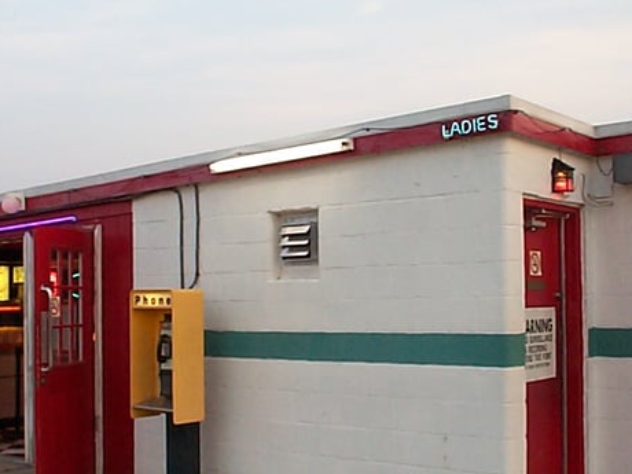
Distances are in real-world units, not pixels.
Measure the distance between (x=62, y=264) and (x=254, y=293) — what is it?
84.1 inches

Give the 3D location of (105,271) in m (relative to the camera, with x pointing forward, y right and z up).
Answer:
(9.90, -2.02, -0.33)

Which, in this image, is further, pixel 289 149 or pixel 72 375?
pixel 72 375

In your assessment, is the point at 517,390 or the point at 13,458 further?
the point at 13,458

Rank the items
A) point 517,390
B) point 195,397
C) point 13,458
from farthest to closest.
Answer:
1. point 13,458
2. point 195,397
3. point 517,390

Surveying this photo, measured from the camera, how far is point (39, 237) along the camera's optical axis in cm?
912

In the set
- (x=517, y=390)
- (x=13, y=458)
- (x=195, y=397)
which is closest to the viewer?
(x=517, y=390)

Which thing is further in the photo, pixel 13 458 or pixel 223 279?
pixel 13 458

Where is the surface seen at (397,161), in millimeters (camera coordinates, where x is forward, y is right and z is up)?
(7598, 599, 553)

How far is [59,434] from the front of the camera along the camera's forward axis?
9.32 meters

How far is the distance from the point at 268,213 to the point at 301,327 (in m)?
0.99

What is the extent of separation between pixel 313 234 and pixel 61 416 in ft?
10.0

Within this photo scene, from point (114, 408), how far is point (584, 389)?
14.4 ft

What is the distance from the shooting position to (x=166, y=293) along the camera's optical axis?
8.36 m

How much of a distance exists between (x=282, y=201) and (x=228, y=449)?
215cm

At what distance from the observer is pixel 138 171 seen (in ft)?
31.3

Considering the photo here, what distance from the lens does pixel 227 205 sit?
28.7 ft

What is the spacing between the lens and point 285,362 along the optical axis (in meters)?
8.25

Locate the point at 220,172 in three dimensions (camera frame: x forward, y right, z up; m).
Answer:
(8.70, -0.80, 0.54)

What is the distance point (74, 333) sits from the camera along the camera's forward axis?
32.0ft

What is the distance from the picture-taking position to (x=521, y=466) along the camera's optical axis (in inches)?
274

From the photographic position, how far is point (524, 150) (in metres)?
7.20

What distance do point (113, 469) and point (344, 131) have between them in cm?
416
